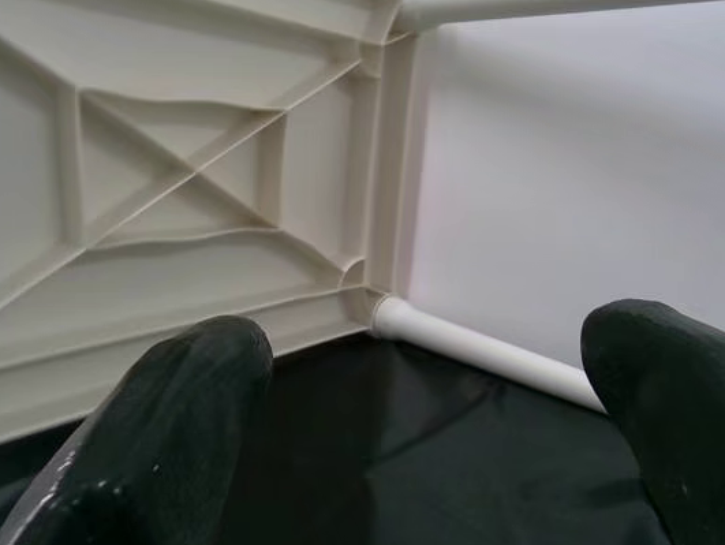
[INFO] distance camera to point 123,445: 6.2 centimeters
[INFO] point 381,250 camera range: 56.9 centimeters
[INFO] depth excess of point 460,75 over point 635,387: 41.4 centimeters
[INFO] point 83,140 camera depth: 34.5 centimeters
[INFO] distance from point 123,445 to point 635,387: 7.3 centimeters
